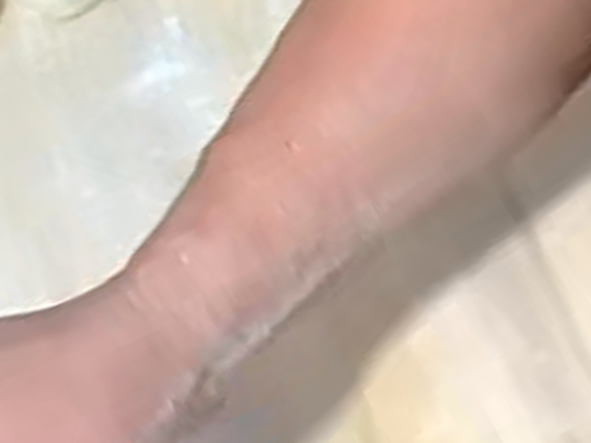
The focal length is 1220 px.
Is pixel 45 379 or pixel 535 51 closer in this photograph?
pixel 45 379

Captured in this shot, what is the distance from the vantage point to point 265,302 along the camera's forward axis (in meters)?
0.36

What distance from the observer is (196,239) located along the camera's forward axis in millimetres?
349

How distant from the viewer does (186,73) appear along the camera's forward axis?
61.3 cm

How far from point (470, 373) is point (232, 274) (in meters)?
0.20

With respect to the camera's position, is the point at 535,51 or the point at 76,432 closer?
the point at 76,432

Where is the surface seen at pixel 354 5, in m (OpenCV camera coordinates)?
(0.017, -0.063, 0.360)

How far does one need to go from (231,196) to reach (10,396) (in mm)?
81

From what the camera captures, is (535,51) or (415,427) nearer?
(535,51)

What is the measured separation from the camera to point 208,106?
608 mm

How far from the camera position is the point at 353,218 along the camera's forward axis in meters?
0.36

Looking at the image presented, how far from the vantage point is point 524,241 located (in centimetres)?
52.1

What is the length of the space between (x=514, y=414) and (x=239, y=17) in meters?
0.24

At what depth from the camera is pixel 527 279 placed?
0.52 meters

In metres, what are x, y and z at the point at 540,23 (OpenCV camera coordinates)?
(0.073, -0.059, 0.362)

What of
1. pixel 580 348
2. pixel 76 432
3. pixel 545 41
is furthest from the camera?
pixel 580 348

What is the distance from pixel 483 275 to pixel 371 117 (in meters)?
0.18

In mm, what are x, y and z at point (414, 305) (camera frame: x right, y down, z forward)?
(50, 36, 519)

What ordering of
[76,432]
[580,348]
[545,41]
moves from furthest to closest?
[580,348]
[545,41]
[76,432]

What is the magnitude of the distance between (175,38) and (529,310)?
0.23 metres

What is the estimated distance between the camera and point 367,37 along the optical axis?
0.36 meters

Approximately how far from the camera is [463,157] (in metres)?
0.37

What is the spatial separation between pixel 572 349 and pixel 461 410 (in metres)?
0.05
